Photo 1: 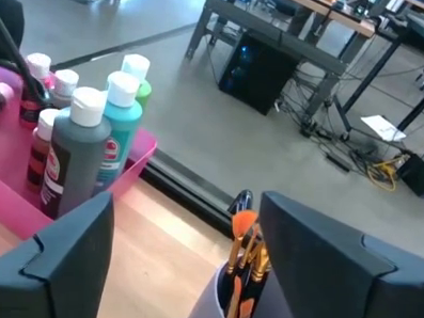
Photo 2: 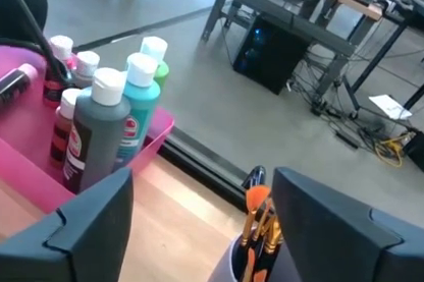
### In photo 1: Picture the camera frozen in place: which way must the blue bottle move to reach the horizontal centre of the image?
right

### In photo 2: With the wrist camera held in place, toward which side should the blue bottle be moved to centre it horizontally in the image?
right

